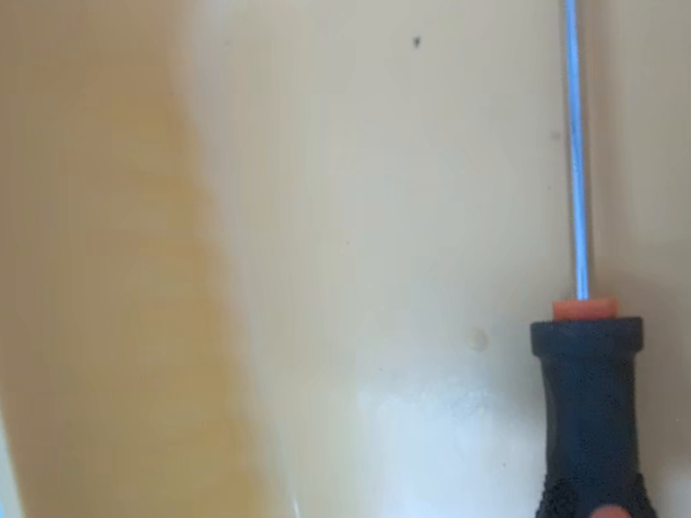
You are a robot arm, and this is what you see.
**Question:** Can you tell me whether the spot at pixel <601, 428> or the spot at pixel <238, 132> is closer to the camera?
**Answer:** The spot at pixel <601, 428>

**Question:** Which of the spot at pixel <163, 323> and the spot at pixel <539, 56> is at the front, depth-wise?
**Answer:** The spot at pixel <539, 56>

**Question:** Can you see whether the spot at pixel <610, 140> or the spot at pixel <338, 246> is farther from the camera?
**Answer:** The spot at pixel <338, 246>

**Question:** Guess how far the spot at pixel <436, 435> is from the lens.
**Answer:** 151 millimeters

